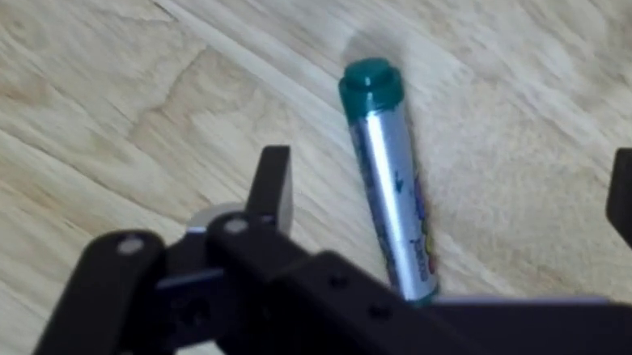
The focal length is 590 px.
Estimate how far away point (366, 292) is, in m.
0.089
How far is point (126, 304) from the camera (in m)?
0.092
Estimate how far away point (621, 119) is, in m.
0.186
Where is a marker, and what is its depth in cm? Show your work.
Pixel: (370, 83)
Endpoints: (365, 187), (417, 177)
Span in pixels = √((417 − 365)² + (187 − 177)²) = 53 px
Real span ≈ 1.6 cm
Depth = focal length × real span / span in pixels = 590 × 1.6 / 53 = 17.8 cm
